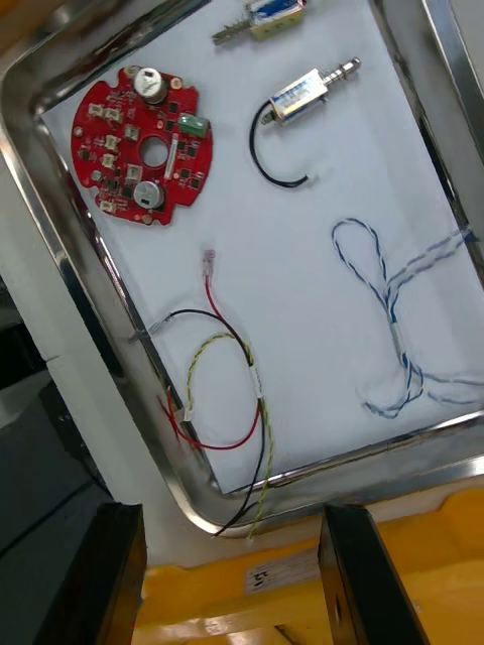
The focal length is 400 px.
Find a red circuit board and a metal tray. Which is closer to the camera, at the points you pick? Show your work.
Red circuit board: pixel (191, 168), depth ≈ 25.3 cm
Metal tray: pixel (428, 50), depth ≈ 19.9 cm
Compare the depths: 19.9 < 25.3
Closer: metal tray
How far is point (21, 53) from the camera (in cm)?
23.8
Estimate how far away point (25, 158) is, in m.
0.25
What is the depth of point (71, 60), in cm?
24.6
